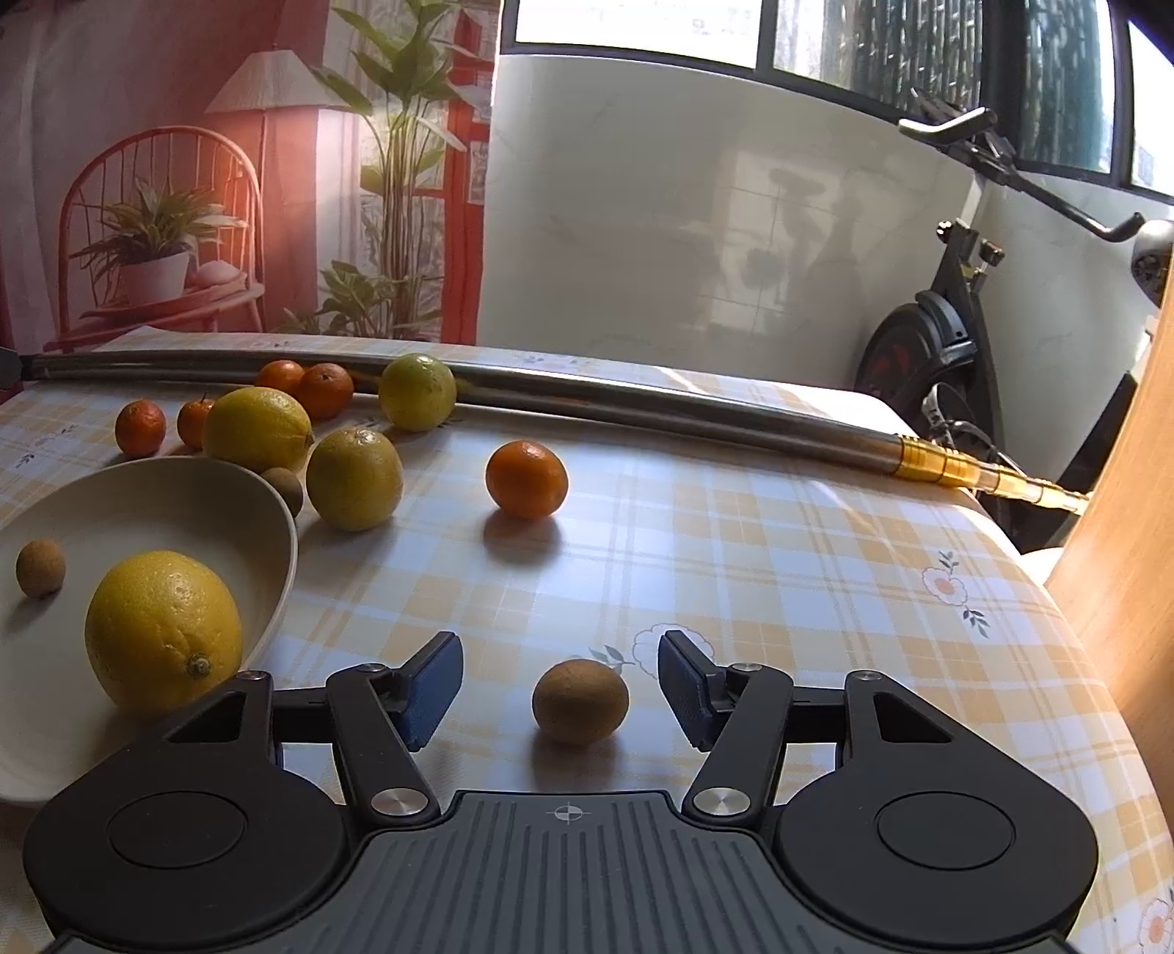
A grasp on the small brown fruit at x=580, y=697 requires a jaw opening of about 29 millimetres.
Looking through the camera, the small brown fruit at x=580, y=697 is about 153 millimetres away.
